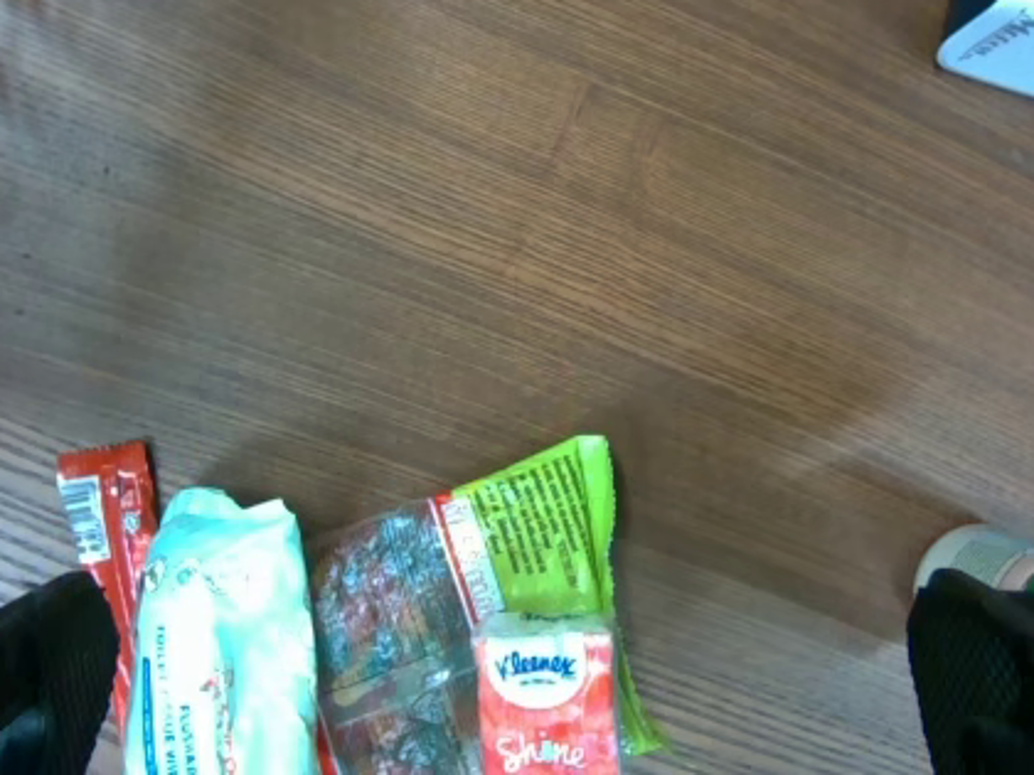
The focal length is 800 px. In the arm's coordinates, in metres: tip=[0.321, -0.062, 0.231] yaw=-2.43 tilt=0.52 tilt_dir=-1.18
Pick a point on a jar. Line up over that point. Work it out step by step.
Jar: pixel (1008, 567)
Going straight down, the gripper lands at: (409, 430)
Gap right in the picture ≈ 0.254 m
Gap up in the picture ≈ -0.058 m
Picture right, in the arm's axes = (cos(yaw), sin(yaw)) = (cos(-2.43), sin(-2.43)) = (-0.757, -0.653)
Picture up, in the arm's axes = (-sin(yaw), cos(yaw)) = (0.653, -0.757)
Move = gap right * picture right + gap up * picture up = 0.254 * (-0.757, -0.653) + (-0.058) * (0.653, -0.757) = (-0.230, -0.122) m
Target = tip + move = (0.321, -0.062) + (-0.230, -0.122) = (0.091, -0.184) m
Length of the move = sqrt((-0.230)^2 + (-0.122)^2) = 0.260 m
Lined up before moving (within 0.02 m)? 0.260 >= 0.02, so no
